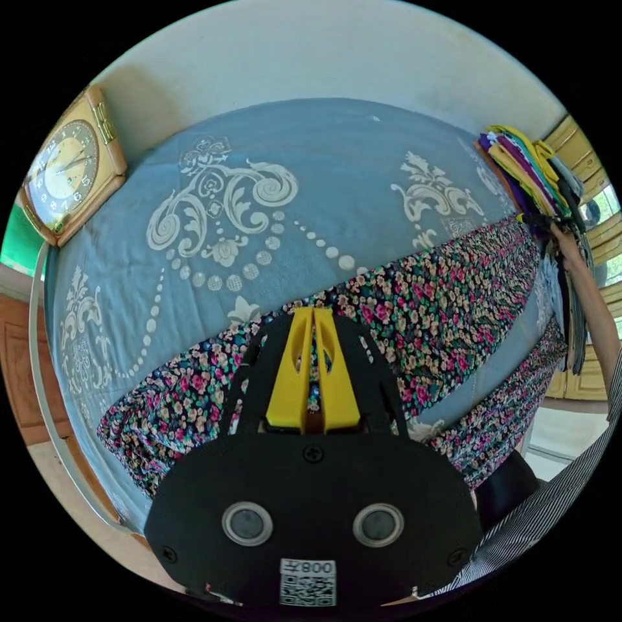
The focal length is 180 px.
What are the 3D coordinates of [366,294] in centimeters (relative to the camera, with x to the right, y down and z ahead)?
(5.7, -2.4, 19.6)

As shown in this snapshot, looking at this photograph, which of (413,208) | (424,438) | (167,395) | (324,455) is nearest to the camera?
(324,455)

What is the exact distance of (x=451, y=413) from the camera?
0.193 metres

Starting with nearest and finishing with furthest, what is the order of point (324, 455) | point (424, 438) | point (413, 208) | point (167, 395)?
point (324, 455), point (167, 395), point (424, 438), point (413, 208)

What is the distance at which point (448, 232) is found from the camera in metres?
0.223

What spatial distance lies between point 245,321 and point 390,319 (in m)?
0.161

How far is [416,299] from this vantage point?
202 mm

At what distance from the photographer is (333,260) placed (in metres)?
0.203

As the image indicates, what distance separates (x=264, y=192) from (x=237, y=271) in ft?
0.386

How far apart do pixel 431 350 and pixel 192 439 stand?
30.8 cm

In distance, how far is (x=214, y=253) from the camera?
19.3 cm

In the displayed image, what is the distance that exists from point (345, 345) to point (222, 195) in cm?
25.6

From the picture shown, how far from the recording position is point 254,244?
0.198 metres

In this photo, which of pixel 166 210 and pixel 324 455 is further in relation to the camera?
pixel 166 210

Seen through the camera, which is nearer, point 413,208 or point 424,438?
point 424,438

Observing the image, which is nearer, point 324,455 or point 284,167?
point 324,455

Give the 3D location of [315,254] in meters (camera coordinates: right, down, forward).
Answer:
(0.000, -0.070, 0.202)

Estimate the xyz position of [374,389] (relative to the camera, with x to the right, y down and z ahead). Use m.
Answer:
(0.025, 0.031, 0.071)

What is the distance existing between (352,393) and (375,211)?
23.7cm

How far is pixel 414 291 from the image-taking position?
0.664ft

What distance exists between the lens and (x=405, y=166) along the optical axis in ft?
0.769

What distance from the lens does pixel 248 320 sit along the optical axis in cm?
18.8

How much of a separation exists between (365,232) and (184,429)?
328mm
